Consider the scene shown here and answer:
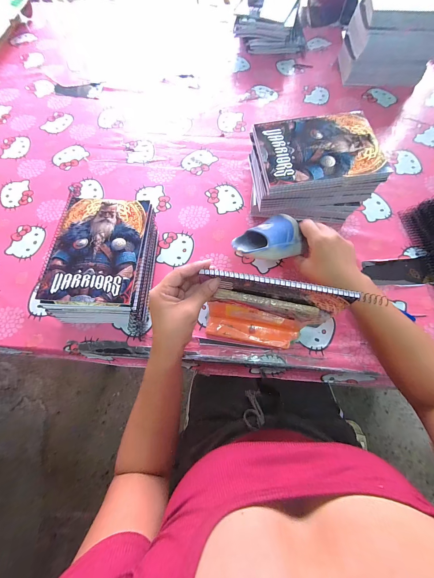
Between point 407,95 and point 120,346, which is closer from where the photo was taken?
point 120,346

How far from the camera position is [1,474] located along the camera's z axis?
117.4 cm

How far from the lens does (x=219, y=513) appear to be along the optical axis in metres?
0.200

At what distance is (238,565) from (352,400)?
3.940 feet

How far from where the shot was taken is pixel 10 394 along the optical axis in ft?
3.981

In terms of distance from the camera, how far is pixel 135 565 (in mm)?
180

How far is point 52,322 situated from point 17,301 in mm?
88

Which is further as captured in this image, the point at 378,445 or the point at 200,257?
the point at 378,445

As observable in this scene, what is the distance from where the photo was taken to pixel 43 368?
123.5 centimetres

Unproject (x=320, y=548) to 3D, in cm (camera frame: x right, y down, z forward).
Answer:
(7.3, 18.3, 17.3)

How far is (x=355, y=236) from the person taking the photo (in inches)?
20.06

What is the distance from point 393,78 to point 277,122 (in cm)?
53.8

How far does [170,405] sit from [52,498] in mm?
1345

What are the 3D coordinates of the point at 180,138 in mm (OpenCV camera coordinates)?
(-95, -390, 636)

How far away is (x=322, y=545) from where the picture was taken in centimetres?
17.5

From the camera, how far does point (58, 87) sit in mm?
719

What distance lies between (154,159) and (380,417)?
1.359 metres

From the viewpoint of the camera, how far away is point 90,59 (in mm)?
781

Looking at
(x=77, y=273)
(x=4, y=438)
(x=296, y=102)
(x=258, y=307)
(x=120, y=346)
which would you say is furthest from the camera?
(x=4, y=438)

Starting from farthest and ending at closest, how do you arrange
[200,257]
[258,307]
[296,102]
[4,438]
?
[4,438]
[296,102]
[200,257]
[258,307]

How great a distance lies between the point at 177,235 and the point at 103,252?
162 millimetres

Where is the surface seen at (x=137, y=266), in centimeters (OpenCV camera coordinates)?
(-12.9, -3.7, 39.9)

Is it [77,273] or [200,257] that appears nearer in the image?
[77,273]
